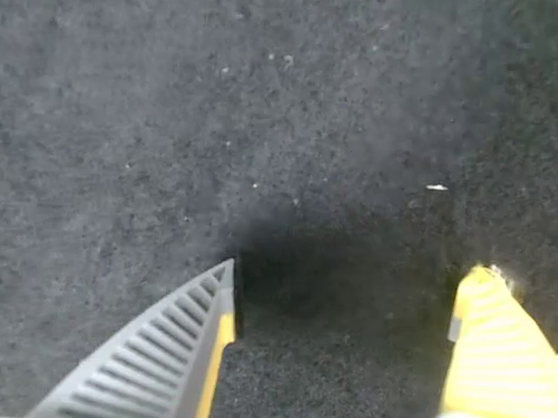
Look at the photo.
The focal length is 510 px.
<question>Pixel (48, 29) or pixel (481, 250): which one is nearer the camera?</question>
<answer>pixel (48, 29)</answer>
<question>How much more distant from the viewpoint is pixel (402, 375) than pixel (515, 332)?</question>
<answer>31 mm</answer>
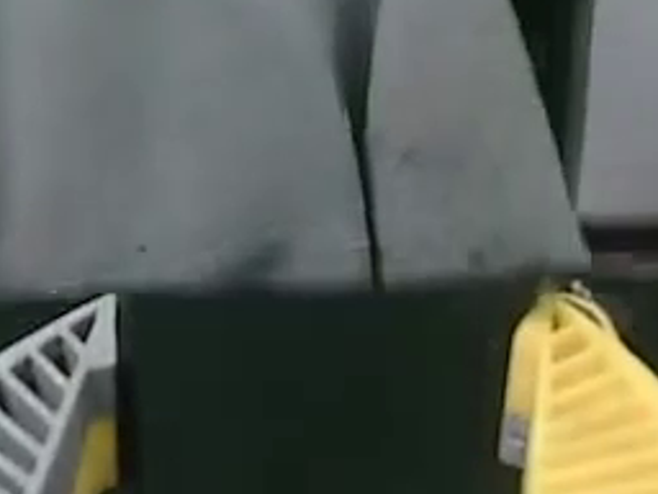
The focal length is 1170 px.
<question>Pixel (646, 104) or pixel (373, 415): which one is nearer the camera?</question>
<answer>pixel (373, 415)</answer>
